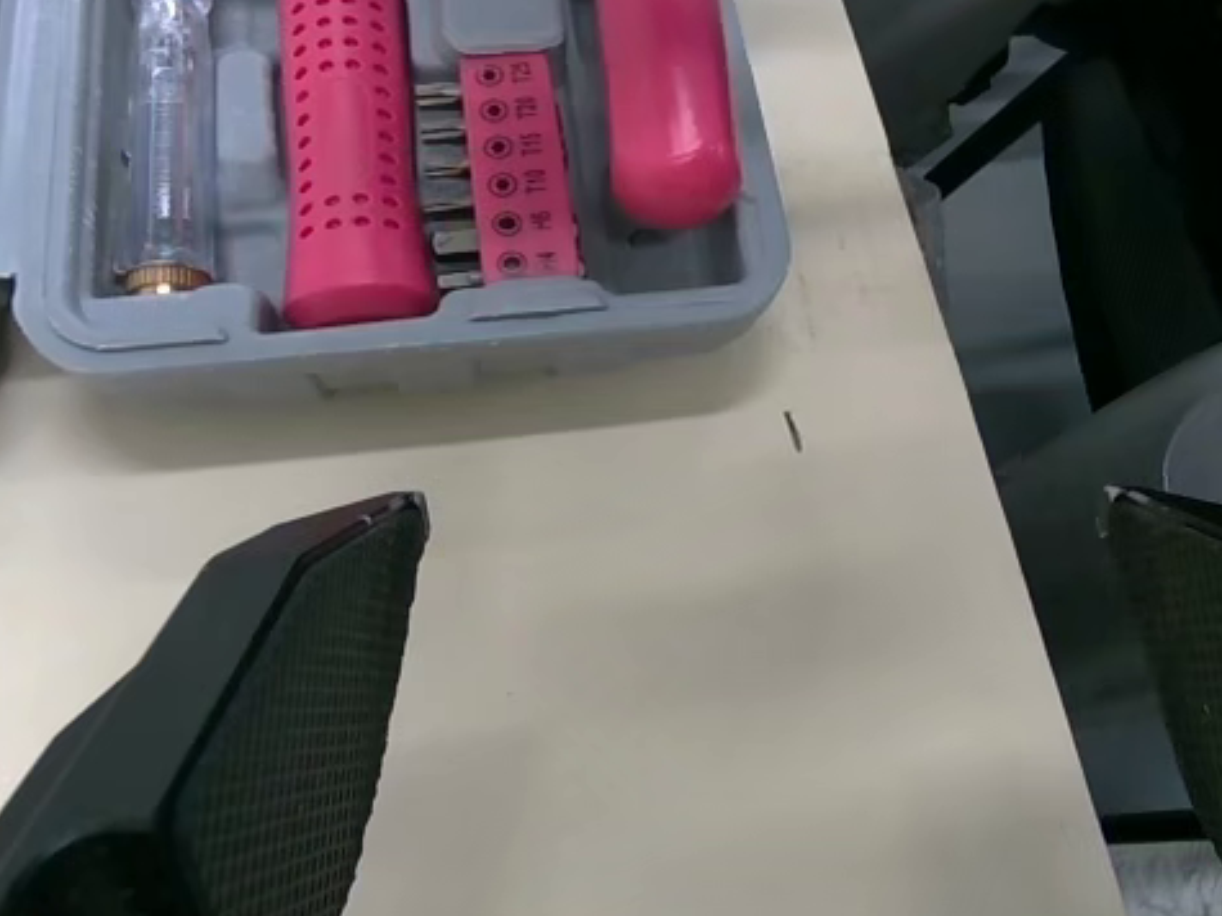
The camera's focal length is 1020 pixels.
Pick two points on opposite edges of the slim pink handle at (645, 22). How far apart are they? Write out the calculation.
Real span ~ 1.9 cm
Edge pixels: (600, 27), (718, 15)
Span in pixels = sqrt((718 - 600)**2 + (27 - 15)**2) = 119 px
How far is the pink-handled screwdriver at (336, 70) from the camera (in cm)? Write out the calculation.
Real span ~ 2.0 cm
Edge pixels: (283, 72), (406, 69)
Span in pixels = sqrt((406 - 283)**2 + (72 - 69)**2) = 123 px
Depth = focal length * real span / span in pixels = 1020 * 2.0 / 123 = 16.6 cm
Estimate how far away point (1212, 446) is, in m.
0.269
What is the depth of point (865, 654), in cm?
15.4
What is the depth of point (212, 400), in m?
0.154
